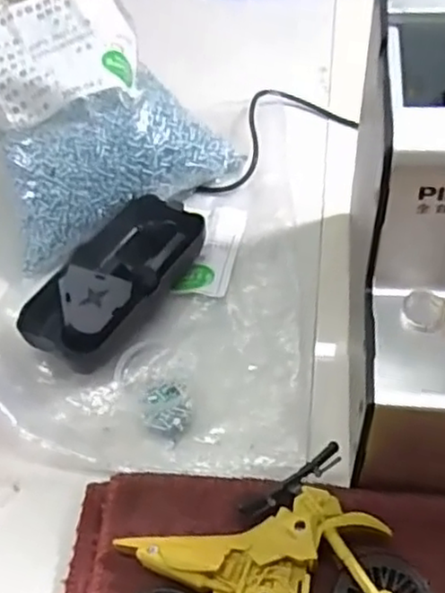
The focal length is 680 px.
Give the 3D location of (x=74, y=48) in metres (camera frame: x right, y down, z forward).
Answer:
(-0.081, -0.135, 0.377)

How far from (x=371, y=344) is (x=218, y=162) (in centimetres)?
20.2

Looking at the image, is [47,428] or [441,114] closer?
[441,114]

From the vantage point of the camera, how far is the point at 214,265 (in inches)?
15.07

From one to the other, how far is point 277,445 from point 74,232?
0.546ft

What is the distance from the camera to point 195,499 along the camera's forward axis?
0.963ft

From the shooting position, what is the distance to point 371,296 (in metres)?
0.269

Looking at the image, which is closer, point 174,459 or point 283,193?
point 174,459

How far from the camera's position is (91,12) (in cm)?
38.6

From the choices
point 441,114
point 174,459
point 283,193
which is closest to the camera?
point 441,114

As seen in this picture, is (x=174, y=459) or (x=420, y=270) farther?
(x=174, y=459)

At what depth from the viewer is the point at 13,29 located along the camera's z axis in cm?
38.5

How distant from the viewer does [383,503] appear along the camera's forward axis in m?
0.286

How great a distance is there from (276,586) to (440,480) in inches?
3.22

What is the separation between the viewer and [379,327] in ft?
0.851

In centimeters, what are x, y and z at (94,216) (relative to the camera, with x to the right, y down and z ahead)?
(-7.2, -4.5, 38.4)

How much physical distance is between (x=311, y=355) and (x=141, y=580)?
0.137m

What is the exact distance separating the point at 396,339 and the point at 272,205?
18.0 centimetres

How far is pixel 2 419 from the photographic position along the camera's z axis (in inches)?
12.27

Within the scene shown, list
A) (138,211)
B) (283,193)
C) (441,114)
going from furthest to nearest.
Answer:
(283,193), (138,211), (441,114)

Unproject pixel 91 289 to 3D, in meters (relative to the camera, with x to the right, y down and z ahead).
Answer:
(-0.067, -0.004, 0.350)

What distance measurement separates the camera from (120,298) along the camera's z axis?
0.352 m

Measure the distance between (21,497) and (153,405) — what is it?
0.242 feet
